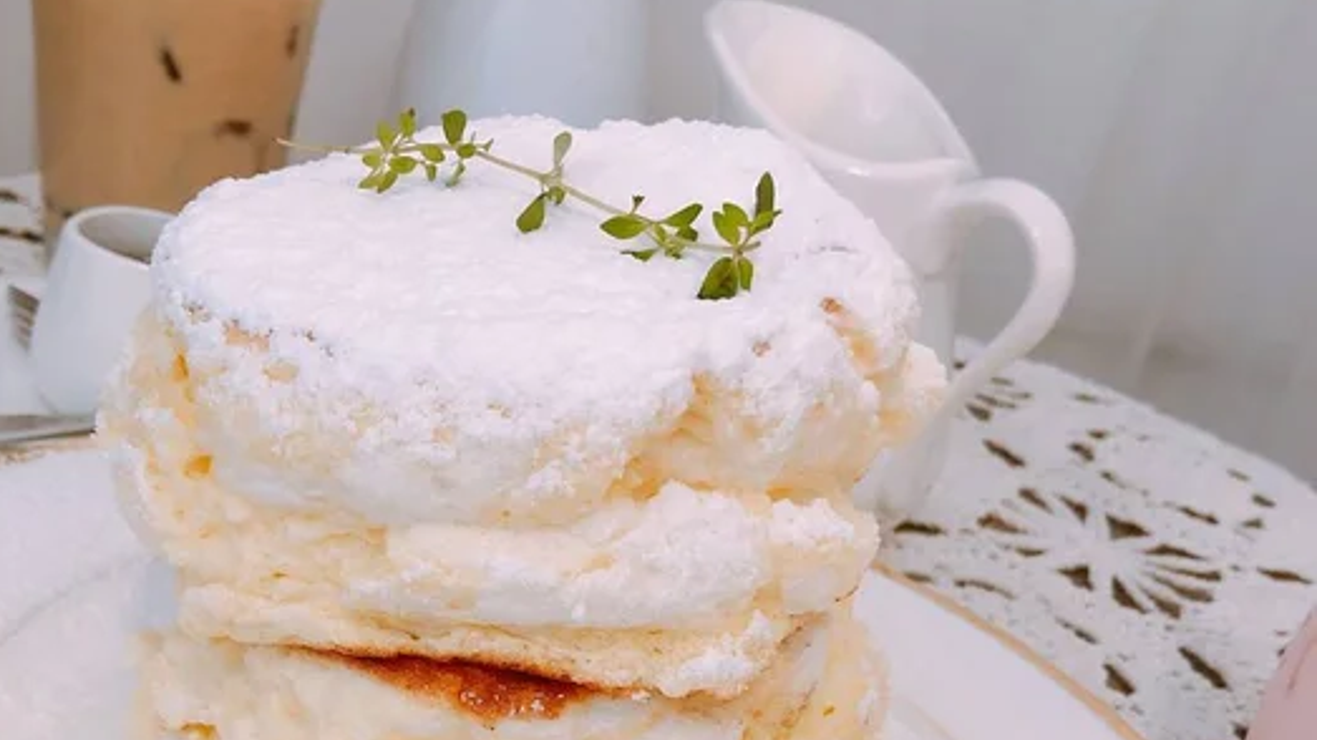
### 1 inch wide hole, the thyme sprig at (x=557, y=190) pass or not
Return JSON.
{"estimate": true}

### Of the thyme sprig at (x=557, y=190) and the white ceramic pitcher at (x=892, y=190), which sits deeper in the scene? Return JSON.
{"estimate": "white ceramic pitcher"}

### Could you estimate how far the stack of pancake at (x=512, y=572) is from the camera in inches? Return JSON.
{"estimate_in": 11.4}

